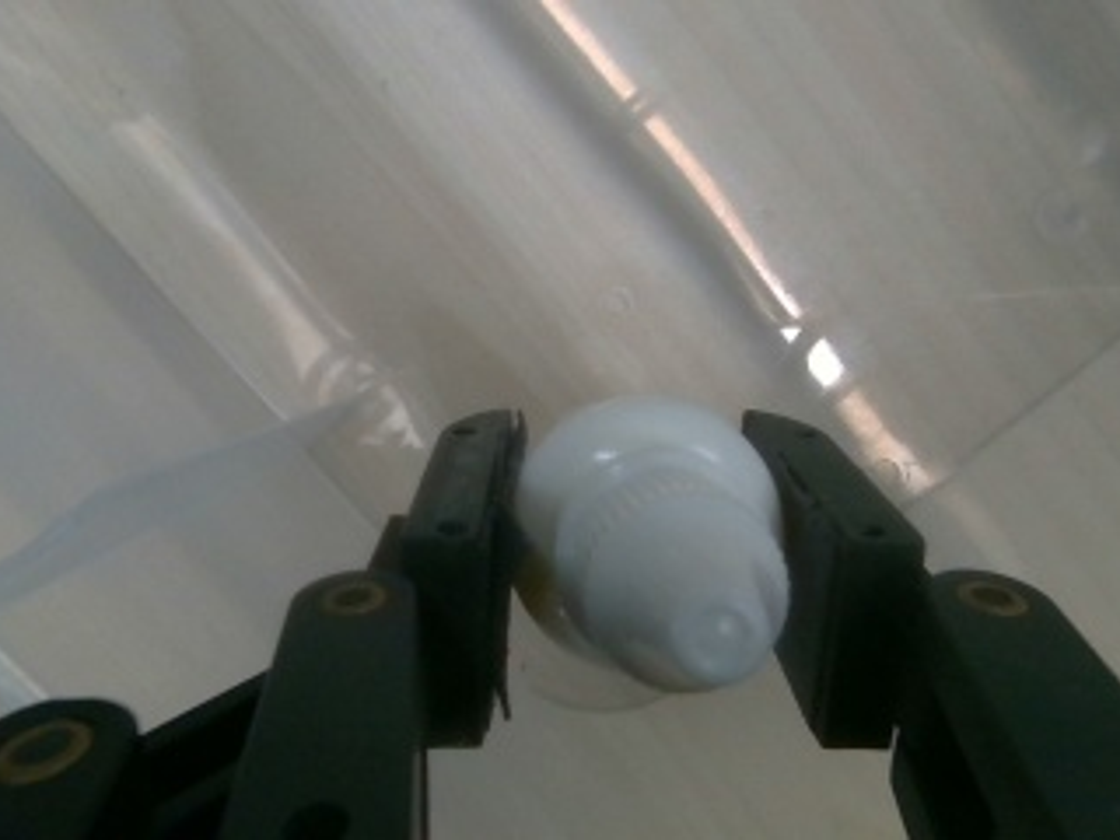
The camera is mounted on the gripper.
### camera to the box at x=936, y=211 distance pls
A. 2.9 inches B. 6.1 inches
B.

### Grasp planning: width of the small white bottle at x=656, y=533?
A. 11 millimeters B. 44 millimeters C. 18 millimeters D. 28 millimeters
D.

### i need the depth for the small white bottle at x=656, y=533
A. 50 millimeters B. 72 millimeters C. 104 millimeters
B.

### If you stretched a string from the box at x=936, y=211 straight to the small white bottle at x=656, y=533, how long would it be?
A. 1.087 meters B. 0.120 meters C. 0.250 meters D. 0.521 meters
B.

